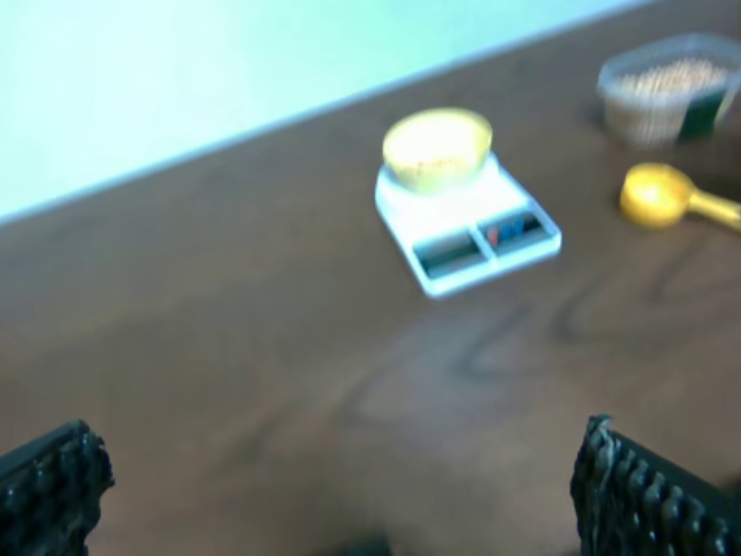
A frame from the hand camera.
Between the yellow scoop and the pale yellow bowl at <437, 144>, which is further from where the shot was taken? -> My answer is the pale yellow bowl.
